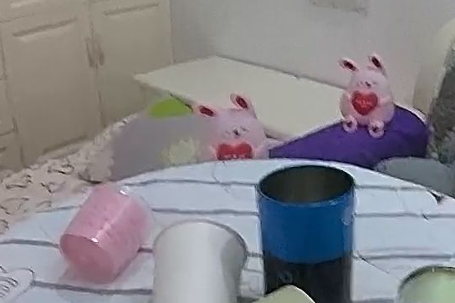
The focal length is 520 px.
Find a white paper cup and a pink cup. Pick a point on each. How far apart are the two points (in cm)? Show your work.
White paper cup: pixel (196, 257), depth ≈ 34.6 cm
Pink cup: pixel (108, 230), depth ≈ 40.0 cm
Difference across the image ≈ 8.2 cm
Depth difference = 40.0 − 34.6 = 5.4 cm
Straight-line distance = √(difference across the image² + depth difference²) = √(8.2² + 5.4²) = 9.8 cm
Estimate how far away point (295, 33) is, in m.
1.681
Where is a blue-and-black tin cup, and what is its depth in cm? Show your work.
Location: (322, 246)
Edge pixels: (262, 245), (353, 245)
Apparent span = 353 − 262 = 91 px
Real span ≈ 6.0 cm
Distance = focal length × real span / apparent span = 520 × 6.0 / 91 = 34.3 cm
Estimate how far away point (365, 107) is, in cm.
103.4
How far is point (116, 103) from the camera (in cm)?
215.3
